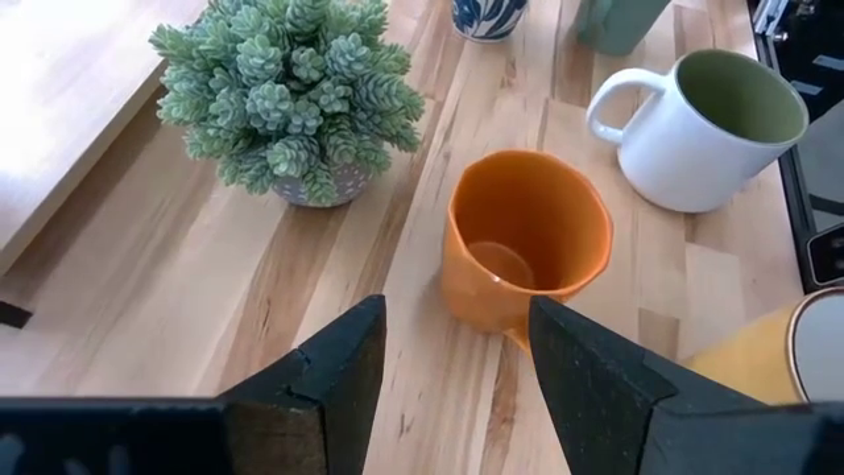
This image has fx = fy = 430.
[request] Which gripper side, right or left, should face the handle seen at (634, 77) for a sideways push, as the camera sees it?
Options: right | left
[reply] right
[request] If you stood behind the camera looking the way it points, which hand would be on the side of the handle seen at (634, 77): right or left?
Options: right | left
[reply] right
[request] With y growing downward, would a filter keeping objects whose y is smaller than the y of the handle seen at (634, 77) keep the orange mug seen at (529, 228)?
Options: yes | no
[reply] no
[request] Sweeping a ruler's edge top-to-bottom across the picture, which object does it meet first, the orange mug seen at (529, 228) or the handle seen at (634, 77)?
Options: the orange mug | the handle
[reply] the handle
